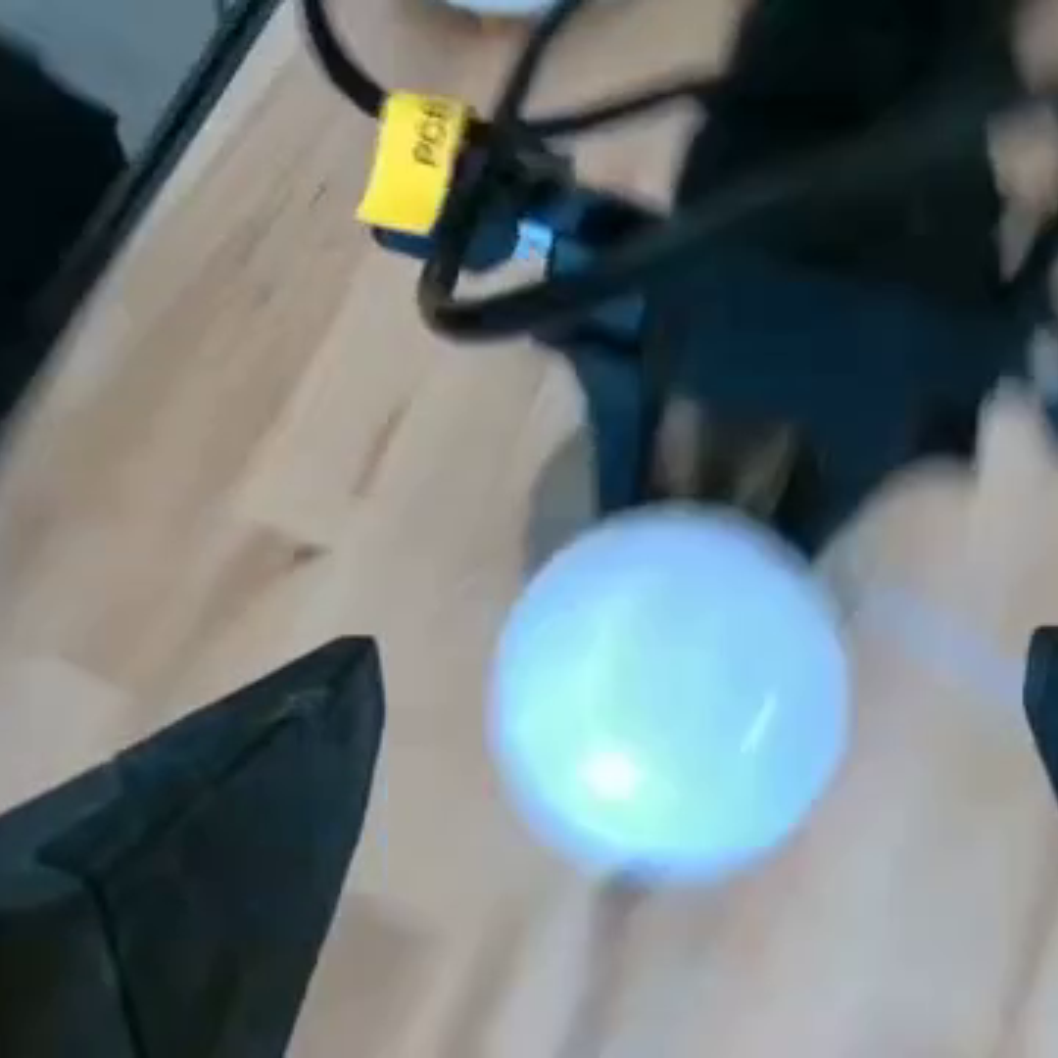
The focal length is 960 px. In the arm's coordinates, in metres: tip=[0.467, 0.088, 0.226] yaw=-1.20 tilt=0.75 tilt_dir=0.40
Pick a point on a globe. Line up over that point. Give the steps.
Globe: at (668, 721)
Going straight down, the gripper lands at: (704, 747)
Offset right in the picture ≈ -0.005 m
Offset up in the picture ≈ 0.004 m
Picture right, in the arm's axes = (cos(yaw), sin(yaw)) = (cos(-1.20), sin(-1.20)) = (0.362, -0.932)
Picture up, in the arm's axes = (-sin(yaw), cos(yaw)) = (0.932, 0.362)
Move = offset right × picture right + offset up × picture up = -0.005 × (0.362, -0.932) + 0.004 × (0.932, 0.362) = (0.002, 0.006) m
Goal = tip + move = (0.467, 0.088) + (0.002, 0.006) = (0.469, 0.094) m
Distance to move = √(0.002² + 0.006²) = 0.006 m
Lined up to begin with (within 0.02 m)? 0.006 < 0.02, so yes
